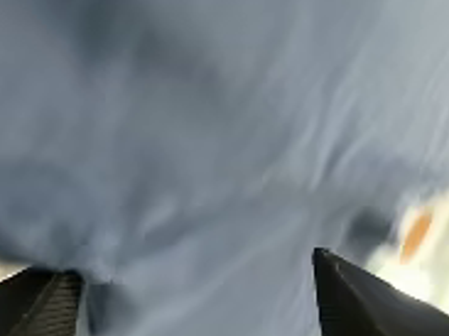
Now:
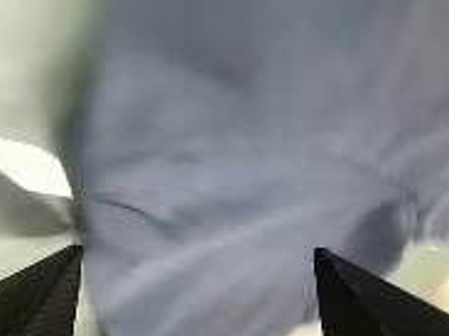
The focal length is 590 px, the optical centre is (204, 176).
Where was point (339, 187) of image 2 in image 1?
[185, 266]
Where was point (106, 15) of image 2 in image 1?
out of view
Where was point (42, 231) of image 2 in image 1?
out of view
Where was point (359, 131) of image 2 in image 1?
[180, 196]
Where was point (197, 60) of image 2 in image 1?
out of view
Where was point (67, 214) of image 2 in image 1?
out of view
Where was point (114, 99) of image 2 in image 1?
out of view
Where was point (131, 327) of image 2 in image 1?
out of view
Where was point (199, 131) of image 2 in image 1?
out of view
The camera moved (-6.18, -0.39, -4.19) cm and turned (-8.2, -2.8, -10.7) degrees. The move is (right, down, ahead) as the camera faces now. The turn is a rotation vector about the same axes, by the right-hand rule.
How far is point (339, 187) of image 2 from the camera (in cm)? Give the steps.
Match in image 1: (185, 266)
Lens distortion: small
Without the rotation = (185, 266) rotated by (8.2, 2.8, 10.7) degrees = (205, 179)
Shift in x = 205 - 339 = -134 px
Pixels from centre = 205 - 204 = 1 px
Depth = (focal length * move right - pixels from centre * move ahead) / shift = (590 * (-6.18) - 1 * (-4.19)) / (-134) = (-3646.2 - (-4.19)) / (-134) = -3642.01 / (-134) = 27.2 cm
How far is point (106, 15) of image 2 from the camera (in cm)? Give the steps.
Match in image 1: out of view, so can't triangulate
Estimated depth ≈ 14.1 cm
